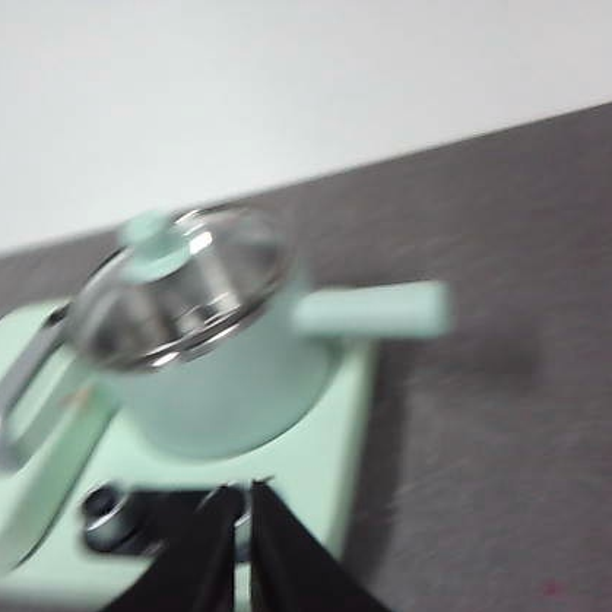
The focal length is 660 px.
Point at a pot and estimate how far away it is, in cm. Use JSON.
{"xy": [203, 327], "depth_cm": 35.7}
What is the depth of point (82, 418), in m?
0.45
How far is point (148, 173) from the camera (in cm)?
84.7
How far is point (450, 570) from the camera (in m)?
0.35
